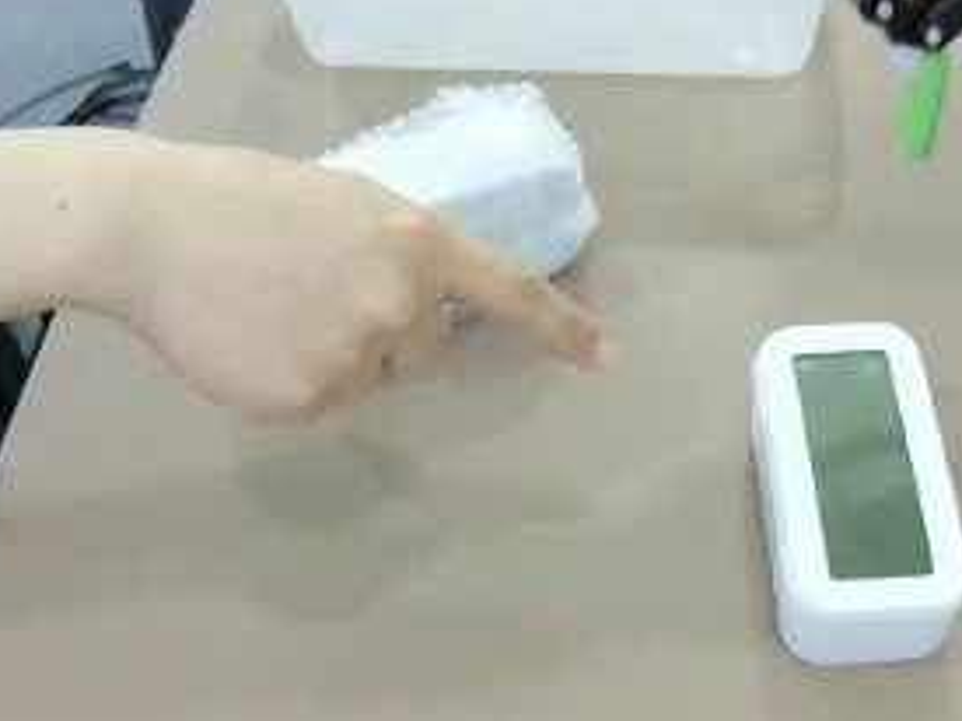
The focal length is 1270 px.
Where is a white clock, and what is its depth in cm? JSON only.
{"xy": [858, 491], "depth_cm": 47.7}
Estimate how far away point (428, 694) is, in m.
0.502
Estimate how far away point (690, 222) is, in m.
0.620
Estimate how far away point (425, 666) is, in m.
0.508
